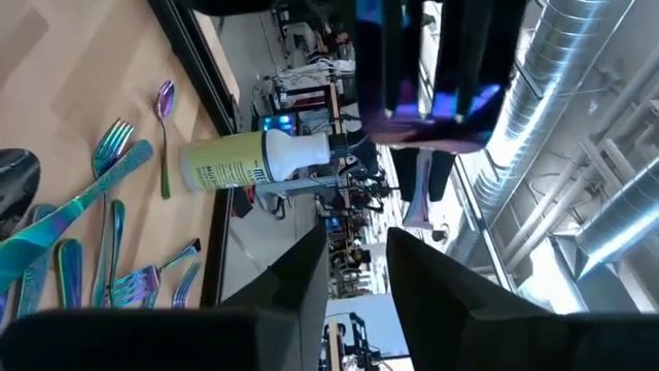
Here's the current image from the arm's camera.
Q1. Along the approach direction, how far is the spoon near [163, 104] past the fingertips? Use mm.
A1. 291mm more.

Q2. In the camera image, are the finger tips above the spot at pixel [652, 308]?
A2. Yep.

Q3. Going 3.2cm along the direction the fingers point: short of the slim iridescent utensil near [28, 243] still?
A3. yep

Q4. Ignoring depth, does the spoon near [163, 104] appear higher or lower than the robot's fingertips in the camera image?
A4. The spoon near [163, 104] is higher in the camera image.

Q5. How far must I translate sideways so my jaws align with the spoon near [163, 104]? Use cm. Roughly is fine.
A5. Estimate: 20cm left.

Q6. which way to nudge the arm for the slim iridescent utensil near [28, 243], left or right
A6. Confirmed: left.

